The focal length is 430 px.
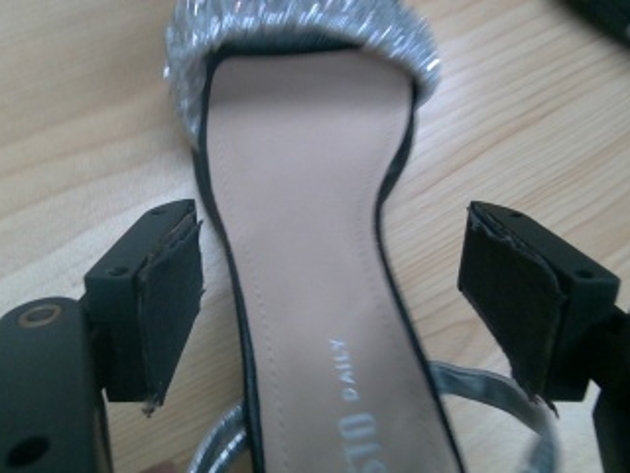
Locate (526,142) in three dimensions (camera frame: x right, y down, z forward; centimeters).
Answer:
(9.4, -4.2, 19.2)

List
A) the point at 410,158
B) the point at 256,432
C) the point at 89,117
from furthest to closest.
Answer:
the point at 410,158 > the point at 89,117 > the point at 256,432

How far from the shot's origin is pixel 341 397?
10.8 centimetres

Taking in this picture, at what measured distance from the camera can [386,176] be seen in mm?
154

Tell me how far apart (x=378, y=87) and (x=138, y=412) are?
0.14 m

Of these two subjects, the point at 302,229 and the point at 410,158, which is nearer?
the point at 302,229

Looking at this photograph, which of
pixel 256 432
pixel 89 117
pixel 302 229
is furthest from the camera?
pixel 89 117

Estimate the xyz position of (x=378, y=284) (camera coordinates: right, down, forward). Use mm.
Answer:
(19, 14, 126)

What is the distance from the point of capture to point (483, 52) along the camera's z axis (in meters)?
0.20

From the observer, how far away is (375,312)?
121mm

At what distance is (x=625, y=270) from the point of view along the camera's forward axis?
0.19 meters

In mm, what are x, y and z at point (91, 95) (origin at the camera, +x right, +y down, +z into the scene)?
(-84, -53, 158)

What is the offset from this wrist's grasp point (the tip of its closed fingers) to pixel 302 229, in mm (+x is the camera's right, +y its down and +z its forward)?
(-6, 2, 27)

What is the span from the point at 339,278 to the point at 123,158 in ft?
0.30

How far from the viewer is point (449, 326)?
165 millimetres

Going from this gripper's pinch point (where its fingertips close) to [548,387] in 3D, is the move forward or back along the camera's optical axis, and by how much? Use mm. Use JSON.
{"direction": "back", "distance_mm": 32}

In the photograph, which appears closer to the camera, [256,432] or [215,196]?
[256,432]

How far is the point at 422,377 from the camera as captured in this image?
4.46 inches

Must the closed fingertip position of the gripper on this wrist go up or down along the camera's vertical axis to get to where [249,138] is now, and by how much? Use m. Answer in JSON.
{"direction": "up", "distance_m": 0.029}

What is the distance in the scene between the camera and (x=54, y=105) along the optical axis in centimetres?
15.5

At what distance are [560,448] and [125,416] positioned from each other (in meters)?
0.16

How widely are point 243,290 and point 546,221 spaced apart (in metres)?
0.14

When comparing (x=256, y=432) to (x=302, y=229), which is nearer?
(x=256, y=432)

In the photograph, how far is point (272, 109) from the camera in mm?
154

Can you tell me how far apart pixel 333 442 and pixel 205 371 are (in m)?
0.06

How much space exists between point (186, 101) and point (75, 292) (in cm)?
7.4

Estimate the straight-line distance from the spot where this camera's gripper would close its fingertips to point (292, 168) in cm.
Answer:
4.5
